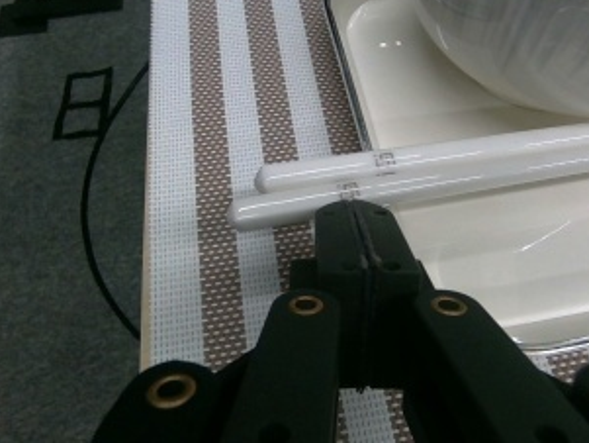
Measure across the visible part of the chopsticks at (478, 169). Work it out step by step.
True size ≈ 1.4 cm
Edge pixels: (474, 141), (482, 191)
Apparent size = √((482 - 474)² + (191 - 141)²) = 51 px
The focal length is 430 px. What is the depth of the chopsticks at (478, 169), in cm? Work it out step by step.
Depth = focal length · true size / apparent size = 430 · 1.4 / 51 = 11.8 cm
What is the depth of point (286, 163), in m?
0.111
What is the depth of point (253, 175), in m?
0.140
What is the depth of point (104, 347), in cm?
76.3
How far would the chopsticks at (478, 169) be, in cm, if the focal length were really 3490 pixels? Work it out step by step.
Depth = focal length · true size / apparent size = 3490 · 1.4 / 51 = 95.8 cm
